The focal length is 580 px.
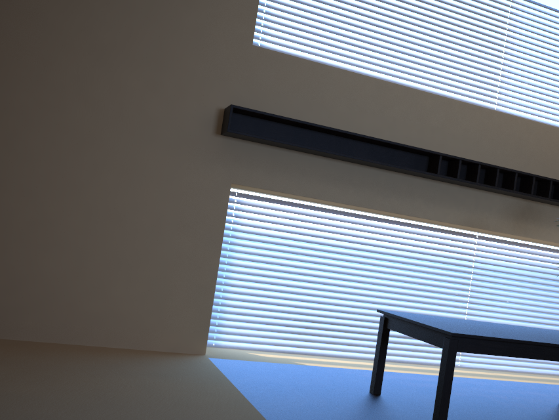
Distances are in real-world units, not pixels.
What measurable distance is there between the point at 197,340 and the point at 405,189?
2261mm

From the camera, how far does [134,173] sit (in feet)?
14.6

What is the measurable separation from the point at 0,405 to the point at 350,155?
3.32 m

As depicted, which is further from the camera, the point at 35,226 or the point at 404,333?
the point at 35,226

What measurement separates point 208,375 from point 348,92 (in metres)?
2.65

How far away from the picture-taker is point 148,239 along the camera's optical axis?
4.49 m

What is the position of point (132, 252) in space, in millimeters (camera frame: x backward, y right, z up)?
(-4444, -1131, -330)

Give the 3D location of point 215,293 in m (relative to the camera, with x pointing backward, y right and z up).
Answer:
(-5.04, -0.56, -0.73)

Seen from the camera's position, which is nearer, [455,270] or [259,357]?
[259,357]

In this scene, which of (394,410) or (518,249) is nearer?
(394,410)

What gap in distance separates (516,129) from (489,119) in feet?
1.07

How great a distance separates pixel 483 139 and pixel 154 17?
125 inches

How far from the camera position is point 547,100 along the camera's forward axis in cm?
625

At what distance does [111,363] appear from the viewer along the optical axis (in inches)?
154

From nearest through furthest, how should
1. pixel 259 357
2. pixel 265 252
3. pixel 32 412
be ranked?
pixel 32 412 < pixel 259 357 < pixel 265 252

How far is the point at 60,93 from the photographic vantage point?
4.28m

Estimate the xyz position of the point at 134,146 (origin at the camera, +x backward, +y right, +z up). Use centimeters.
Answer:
(-446, -111, 49)

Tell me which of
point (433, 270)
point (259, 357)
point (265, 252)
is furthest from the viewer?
point (433, 270)

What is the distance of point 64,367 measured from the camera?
3611mm

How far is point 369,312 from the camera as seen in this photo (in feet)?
18.2

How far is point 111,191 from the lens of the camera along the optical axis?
4.40m

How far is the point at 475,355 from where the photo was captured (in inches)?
234

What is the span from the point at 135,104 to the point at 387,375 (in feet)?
9.93
